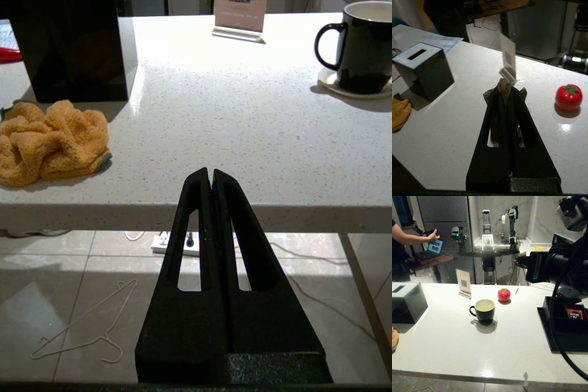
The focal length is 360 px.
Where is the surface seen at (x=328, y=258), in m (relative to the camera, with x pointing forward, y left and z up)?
(1.432, -0.535, -0.251)

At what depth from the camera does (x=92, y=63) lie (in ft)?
1.50

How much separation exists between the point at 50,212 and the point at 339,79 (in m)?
0.43

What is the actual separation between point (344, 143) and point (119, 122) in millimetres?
276

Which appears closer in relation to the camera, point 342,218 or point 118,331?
point 342,218

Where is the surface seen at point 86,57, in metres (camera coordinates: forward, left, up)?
(0.451, 0.140, 0.179)

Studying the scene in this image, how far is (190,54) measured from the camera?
626 mm

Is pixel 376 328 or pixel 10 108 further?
pixel 376 328

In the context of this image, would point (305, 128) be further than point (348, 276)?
No

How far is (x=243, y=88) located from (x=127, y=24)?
189 mm

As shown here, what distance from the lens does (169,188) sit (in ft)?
1.17

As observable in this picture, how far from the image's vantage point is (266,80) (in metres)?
0.54

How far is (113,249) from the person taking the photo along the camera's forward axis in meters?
1.46

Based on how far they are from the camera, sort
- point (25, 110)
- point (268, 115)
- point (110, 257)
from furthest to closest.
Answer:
point (110, 257) > point (268, 115) > point (25, 110)

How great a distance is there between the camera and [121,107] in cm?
48.5

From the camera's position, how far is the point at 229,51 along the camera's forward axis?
2.094ft

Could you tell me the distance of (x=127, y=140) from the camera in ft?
1.38

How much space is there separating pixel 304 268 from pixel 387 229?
1.09 metres

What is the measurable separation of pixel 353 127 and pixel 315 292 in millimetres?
1015

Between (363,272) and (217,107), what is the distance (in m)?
1.15

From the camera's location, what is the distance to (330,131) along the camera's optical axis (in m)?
0.44

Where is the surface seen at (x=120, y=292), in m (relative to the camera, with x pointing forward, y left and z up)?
(1.305, 0.281, -0.362)

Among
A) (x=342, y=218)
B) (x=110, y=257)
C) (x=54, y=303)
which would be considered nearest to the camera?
(x=342, y=218)
